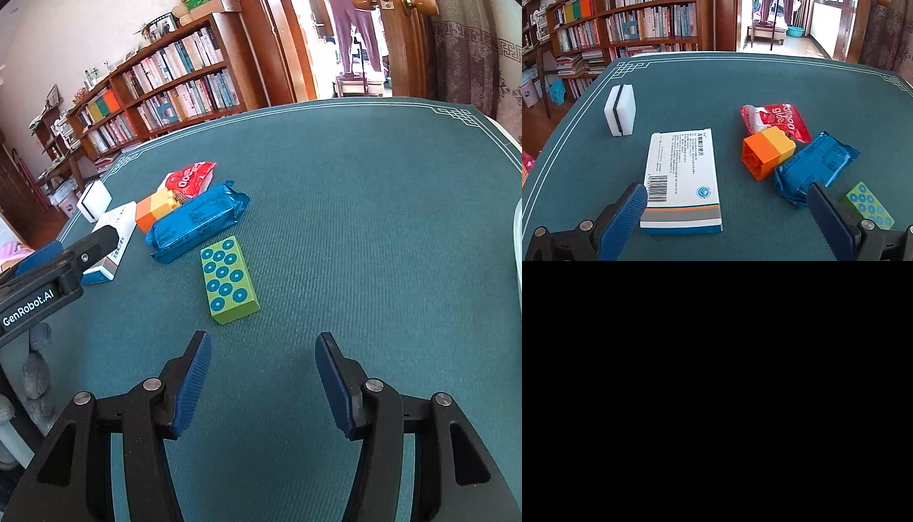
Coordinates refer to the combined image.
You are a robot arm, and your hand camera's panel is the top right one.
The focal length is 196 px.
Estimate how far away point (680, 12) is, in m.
0.998
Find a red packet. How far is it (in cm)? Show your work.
Pixel: (777, 119)
Edge pixels: (741, 115), (805, 124)
Size in the image = sqrt((805 - 741)^2 + (124 - 115)^2) = 65 px
Actual size ≈ 7.3 cm
Depth = focal length * actual size / size in the image = 196 * 7.3 / 65 = 22.0 cm
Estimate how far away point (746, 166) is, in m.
0.192
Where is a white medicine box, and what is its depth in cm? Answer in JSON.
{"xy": [682, 176], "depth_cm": 15.9}
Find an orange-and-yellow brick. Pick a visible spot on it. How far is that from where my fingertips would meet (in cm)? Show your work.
Where the fingertips would meet: pixel (728, 178), depth ≈ 13.1 cm
Orange-and-yellow brick: pixel (765, 154), depth ≈ 16.5 cm
Ahead = object depth - fingertip depth = 16.5 - 13.1 = 3.4 cm
Right of the fingertips ≈ 3.2 cm
Down from the fingertips ≈ -1.1 cm
Total distance = sqrt(ahead^2 + right^2 + down^2) = sqrt(3.4^2 + 3.2^2 + (-1.1)^2) = 4.8 cm
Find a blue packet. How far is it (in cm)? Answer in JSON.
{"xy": [816, 167], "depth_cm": 16.4}
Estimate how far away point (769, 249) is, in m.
0.130
